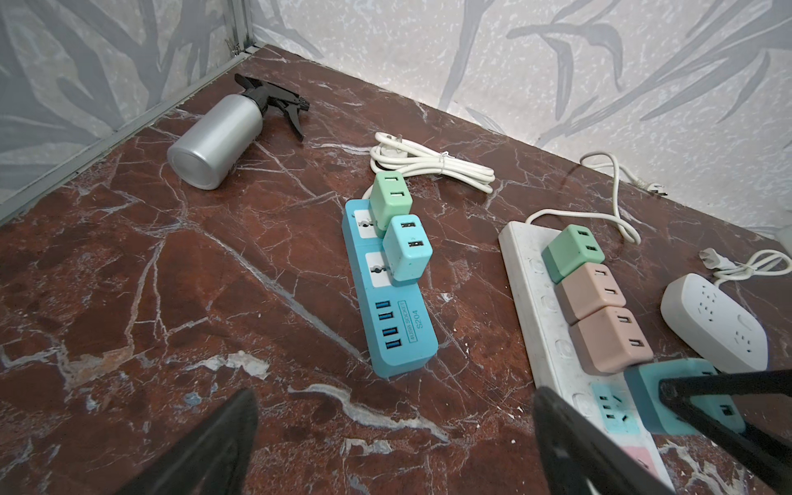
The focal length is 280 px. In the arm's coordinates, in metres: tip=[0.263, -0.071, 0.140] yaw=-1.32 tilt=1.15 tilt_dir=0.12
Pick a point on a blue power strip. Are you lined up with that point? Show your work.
Blue power strip: at (398, 334)
Where the gripper would land if lowered straight down: (341, 446)
Error right in the picture ≈ 0.034 m
Error up in the picture ≈ 0.067 m
Picture right, in the arm's axes = (cos(yaw), sin(yaw)) = (cos(-1.32), sin(-1.32)) = (0.248, -0.969)
Picture up, in the arm's axes = (-sin(yaw), cos(yaw)) = (0.969, 0.248)
Move = error right × picture right + error up × picture up = 0.034 × (0.248, -0.969) + 0.067 × (0.969, 0.248) = (0.073, -0.016) m
Goal = tip + move = (0.263, -0.071) + (0.073, -0.016) = (0.336, -0.087) m
Length of the move = √(0.073² + (-0.016)²) = 0.075 m
Lined up (within 0.02 m)? 0.075 ≥ 0.02, so no
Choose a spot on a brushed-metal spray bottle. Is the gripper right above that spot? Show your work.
Brushed-metal spray bottle: at (214, 141)
Where the gripper would land if lowered straight down: (341, 446)
Error right in the picture ≈ -0.154 m
Error up in the picture ≈ 0.228 m
Picture right, in the arm's axes = (cos(yaw), sin(yaw)) = (cos(-1.32), sin(-1.32)) = (0.248, -0.969)
Picture up, in the arm's axes = (-sin(yaw), cos(yaw)) = (0.969, 0.248)
Move = error right × picture right + error up × picture up = -0.154 × (0.248, -0.969) + 0.228 × (0.969, 0.248) = (0.183, 0.206) m
Goal = tip + move = (0.263, -0.071) + (0.183, 0.206) = (0.446, 0.135) m
Length of the move = √(0.183² + 0.206²) = 0.276 m
Lined up (within 0.02 m)? 0.276 ≥ 0.02, so no
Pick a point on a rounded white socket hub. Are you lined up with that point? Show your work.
Rounded white socket hub: at (711, 326)
Where the gripper would land if lowered straight down: (341, 446)
Error right in the picture ≈ 0.407 m
Error up in the picture ≈ 0.106 m
Picture right, in the arm's axes = (cos(yaw), sin(yaw)) = (cos(-1.32), sin(-1.32)) = (0.248, -0.969)
Picture up, in the arm's axes = (-sin(yaw), cos(yaw)) = (0.969, 0.248)
Move = error right × picture right + error up × picture up = 0.407 × (0.248, -0.969) + 0.106 × (0.969, 0.248) = (0.204, -0.368) m
Goal = tip + move = (0.263, -0.071) + (0.204, -0.368) = (0.467, -0.439) m
Length of the move = √(0.204² + (-0.368)²) = 0.421 m
Lined up (within 0.02 m)? 0.421 ≥ 0.02, so no
